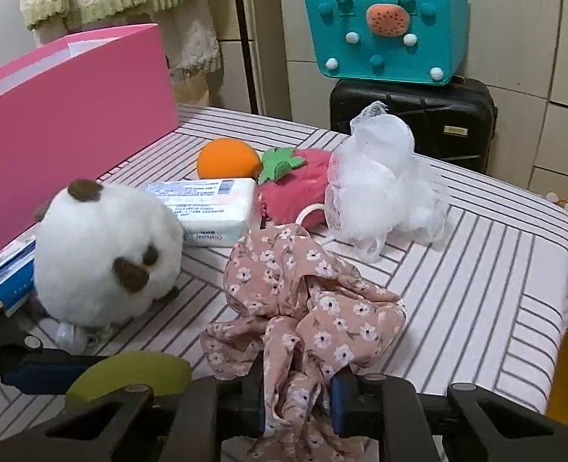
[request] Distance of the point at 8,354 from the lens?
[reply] 4.9in
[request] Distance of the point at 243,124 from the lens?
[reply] 15.0in
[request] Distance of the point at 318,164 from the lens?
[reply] 9.5in
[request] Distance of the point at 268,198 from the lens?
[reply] 9.5in
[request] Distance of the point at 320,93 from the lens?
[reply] 43.0in
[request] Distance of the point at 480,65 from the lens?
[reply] 33.1in
